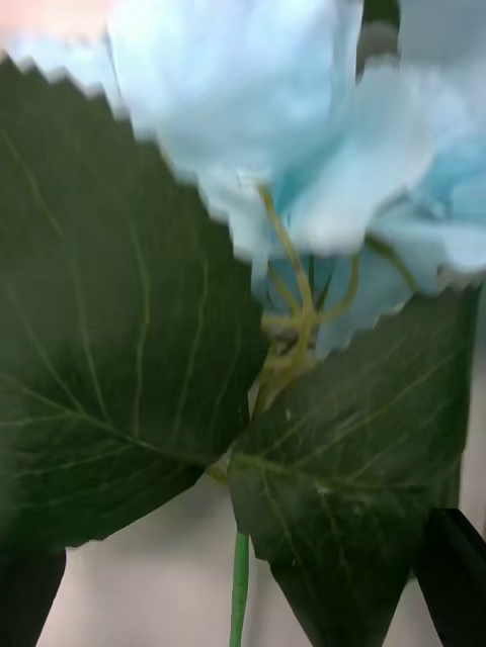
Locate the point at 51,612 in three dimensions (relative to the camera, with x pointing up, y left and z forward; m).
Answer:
(-0.089, 0.058, 0.121)

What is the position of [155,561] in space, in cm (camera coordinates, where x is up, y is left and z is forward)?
(-7.4, 2.7, 12.3)

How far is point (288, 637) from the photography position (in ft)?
0.39

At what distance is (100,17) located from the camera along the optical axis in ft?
0.51

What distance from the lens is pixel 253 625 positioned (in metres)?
0.12

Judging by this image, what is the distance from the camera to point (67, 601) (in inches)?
4.79

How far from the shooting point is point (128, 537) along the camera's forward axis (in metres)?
0.12

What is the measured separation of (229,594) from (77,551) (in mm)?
50

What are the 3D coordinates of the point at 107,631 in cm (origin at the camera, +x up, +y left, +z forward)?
(-9.4, 4.1, 12.0)

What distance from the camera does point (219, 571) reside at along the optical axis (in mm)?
122

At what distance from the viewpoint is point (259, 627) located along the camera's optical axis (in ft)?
0.39

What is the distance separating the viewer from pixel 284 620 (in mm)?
119

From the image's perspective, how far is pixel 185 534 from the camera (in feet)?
0.41
